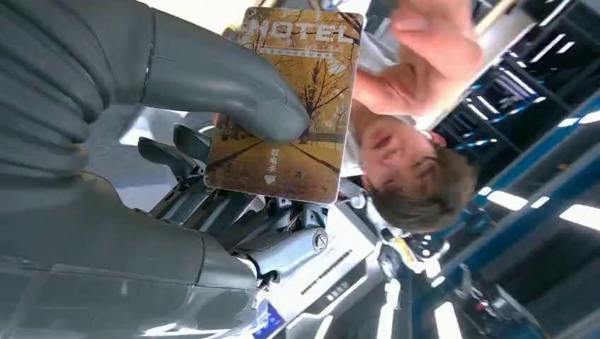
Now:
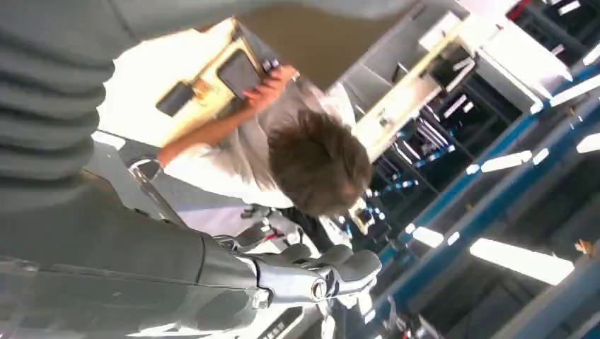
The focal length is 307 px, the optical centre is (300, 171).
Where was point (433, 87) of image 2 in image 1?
[523, 24]
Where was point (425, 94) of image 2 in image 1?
[511, 36]
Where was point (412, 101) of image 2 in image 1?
[495, 43]
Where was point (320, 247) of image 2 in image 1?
[386, 211]
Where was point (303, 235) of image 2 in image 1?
[368, 198]
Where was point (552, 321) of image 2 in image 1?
out of view
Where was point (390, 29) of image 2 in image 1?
out of view
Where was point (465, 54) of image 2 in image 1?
out of view
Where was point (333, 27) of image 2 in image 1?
out of view
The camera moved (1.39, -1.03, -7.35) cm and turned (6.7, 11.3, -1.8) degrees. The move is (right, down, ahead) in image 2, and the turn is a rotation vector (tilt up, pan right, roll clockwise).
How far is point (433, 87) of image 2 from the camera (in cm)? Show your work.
Same point in image 1: (523, 24)
Lens distortion: small
Without the rotation = (523, 24) rotated by (-6.7, -11.3, 1.8) degrees = (437, 84)
Parallax in x = 437 - 433 = 4 px, too small to triangulate
Depth ≈ 259.0 cm
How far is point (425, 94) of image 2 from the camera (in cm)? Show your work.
Same point in image 1: (511, 36)
Lens distortion: small
Without the rotation = (511, 36) rotated by (-6.7, -11.3, 1.8) degrees = (428, 93)
Parallax in x = 428 - 425 = 3 px, too small to triangulate
Depth ≈ 260.5 cm
